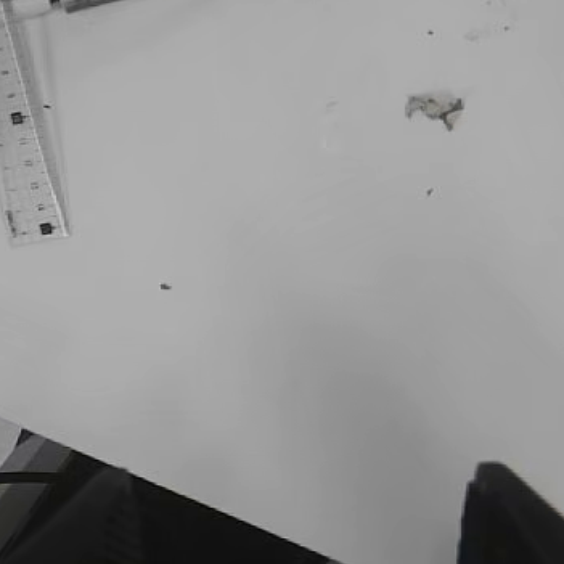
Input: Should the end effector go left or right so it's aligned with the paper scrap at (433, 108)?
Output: right
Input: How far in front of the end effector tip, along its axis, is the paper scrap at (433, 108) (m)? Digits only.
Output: 0.240
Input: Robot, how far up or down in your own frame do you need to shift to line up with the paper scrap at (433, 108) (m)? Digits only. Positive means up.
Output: +0.018
